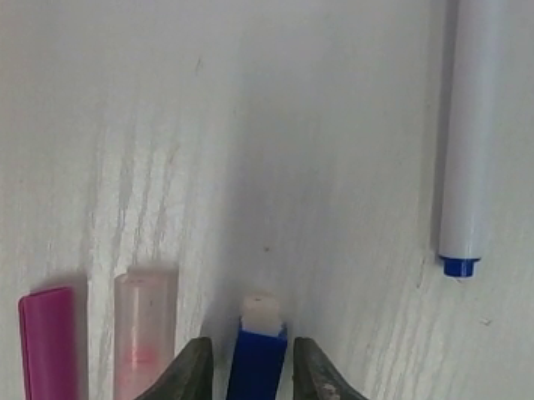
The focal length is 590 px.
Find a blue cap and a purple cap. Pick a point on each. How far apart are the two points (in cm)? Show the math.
Blue cap: at (456, 268), depth: about 13.9 cm
Purple cap: at (48, 343), depth: about 14.2 cm
Difference across the image: about 9.9 cm
Depth difference = 14.2 - 13.9 = 0.3 cm
Distance = sqrt(difference across the image^2 + depth difference^2) = sqrt(9.9^2 + 0.3^2) = 9.9 cm
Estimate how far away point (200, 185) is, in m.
0.14
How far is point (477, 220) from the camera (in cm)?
13.5
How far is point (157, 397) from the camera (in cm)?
10.2
